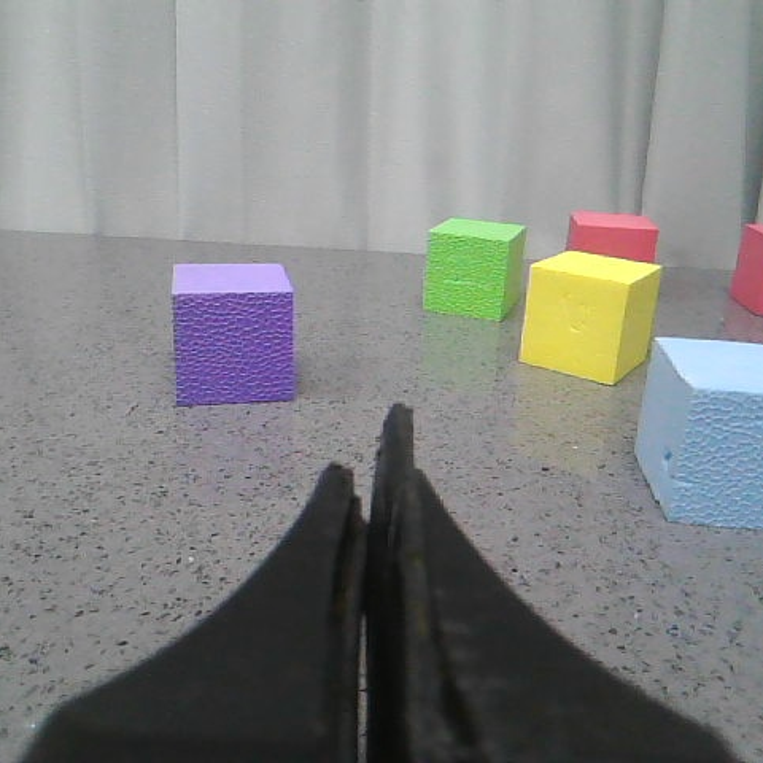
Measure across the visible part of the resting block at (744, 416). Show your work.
Actual size ≈ 8.1 cm
Edge pixels: (735, 527), (751, 343)
Size in the image = sqrt((751 - 735)^2 + (527 - 343)^2) = 185 px
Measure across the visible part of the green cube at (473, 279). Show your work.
Actual size ≈ 7.2 cm
Edge pixels: (469, 316), (480, 221)
Size in the image = sqrt((480 - 469)^2 + (316 - 221)^2) = 96 px
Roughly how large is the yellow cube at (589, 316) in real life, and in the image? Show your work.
Actual size ≈ 7.8 cm
Edge pixels: (527, 306), (651, 327)
Size in the image = sqrt((651 - 527)^2 + (327 - 306)^2) = 126 px
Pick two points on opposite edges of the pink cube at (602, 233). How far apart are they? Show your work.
Actual size ≈ 6.7 cm
Edge pixels: (569, 229), (657, 240)
Size in the image = sqrt((657 - 569)^2 + (240 - 229)^2) = 89 px
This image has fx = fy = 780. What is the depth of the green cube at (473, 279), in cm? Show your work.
Distance = focal length * actual size / size in the image = 780 * 7.2 / 96 = 58.5 cm
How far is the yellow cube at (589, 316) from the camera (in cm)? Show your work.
Distance = focal length * actual size / size in the image = 780 * 7.8 / 126 = 48.3 cm
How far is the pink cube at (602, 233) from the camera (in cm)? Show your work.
Distance = focal length * actual size / size in the image = 780 * 6.7 / 89 = 58.7 cm
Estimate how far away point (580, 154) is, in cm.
73.0
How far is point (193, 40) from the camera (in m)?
0.705
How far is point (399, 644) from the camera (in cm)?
7.7
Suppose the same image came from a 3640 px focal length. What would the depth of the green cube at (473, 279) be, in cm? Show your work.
Distance = focal length * actual size / size in the image = 3640 * 7.2 / 96 = 273.0 cm
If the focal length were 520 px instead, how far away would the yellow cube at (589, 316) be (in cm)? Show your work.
Distance = focal length * actual size / size in the image = 520 * 7.8 / 126 = 32.2 cm
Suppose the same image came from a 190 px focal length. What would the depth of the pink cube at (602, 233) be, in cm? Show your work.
Distance = focal length * actual size / size in the image = 190 * 6.7 / 89 = 14.3 cm
